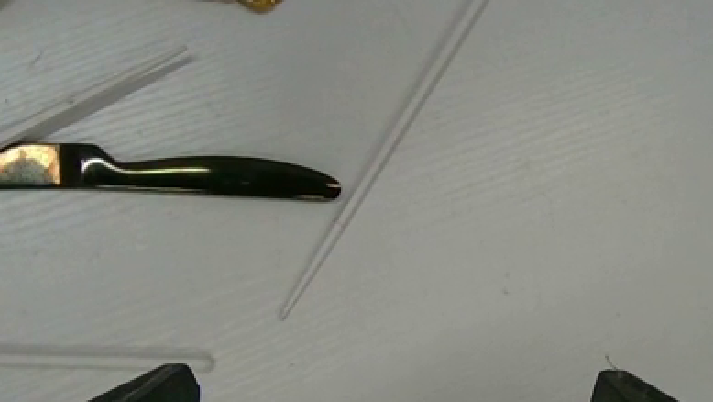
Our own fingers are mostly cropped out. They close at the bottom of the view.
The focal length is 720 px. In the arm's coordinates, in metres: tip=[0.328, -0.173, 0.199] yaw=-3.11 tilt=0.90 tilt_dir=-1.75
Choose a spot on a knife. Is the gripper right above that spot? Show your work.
Knife: pixel (28, 166)
Spot straight below the gripper: (307, 334)
Offset right in the image ~ -0.115 m
Offset up in the image ~ 0.071 m
Image right, in the arm's axes = (cos(yaw), sin(yaw)) = (cos(-3.11), sin(-3.11)) = (-1.000, -0.032)
Image up, in the arm's axes = (-sin(yaw), cos(yaw)) = (0.032, -1.000)
Move = offset right * image right + offset up * image up = -0.115 * (-1.000, -0.032) + 0.071 * (0.032, -1.000) = (0.117, -0.067) m
New position = tip + move = (0.328, -0.173) + (0.117, -0.067) = (0.445, -0.240) m
Length of the move = sqrt(0.117**2 + (-0.067)**2) = 0.135 m
Lined up (within 0.02 m)? 0.135 >= 0.02, so no
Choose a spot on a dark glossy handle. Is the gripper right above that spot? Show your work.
Dark glossy handle: pixel (211, 175)
Spot straight below the gripper: (307, 334)
Offset right in the image ~ -0.042 m
Offset up in the image ~ 0.069 m
Image right, in the arm's axes = (cos(yaw), sin(yaw)) = (cos(-3.11), sin(-3.11)) = (-1.000, -0.032)
Image up, in the arm's axes = (-sin(yaw), cos(yaw)) = (0.032, -1.000)
Move = offset right * image right + offset up * image up = -0.042 * (-1.000, -0.032) + 0.069 * (0.032, -1.000) = (0.044, -0.068) m
New position = tip + move = (0.328, -0.173) + (0.044, -0.068) = (0.372, -0.241) m
Length of the move = sqrt(0.044**2 + (-0.068)**2) = 0.081 m
Lined up (within 0.02 m)? 0.081 >= 0.02, so no
